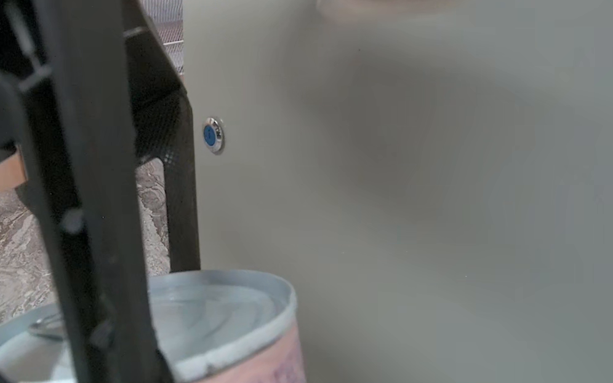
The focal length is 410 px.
please estimate depth for the spot at (x=609, y=181)
(Unit: inches) No need to be exact. -> 7 inches
Tell me how far into the scene the spot at (x=542, y=266) sits, measured from the camera. (Unit: inches) No need to be exact. -> 8 inches
How far from the camera would you say the spot at (x=573, y=71) is? (Unit: inches) No need to be exact. -> 7 inches
For my depth test, please say which of the spot at (x=564, y=196) and the spot at (x=444, y=311) is the farther object. -> the spot at (x=444, y=311)
Compute the depth of the spot at (x=570, y=332) in camera coordinates. (Unit: inches) No need to be exact. -> 8 inches
Find the distance between the spot at (x=380, y=264) and the camera. (Unit: inches) No need to be exact. -> 10 inches
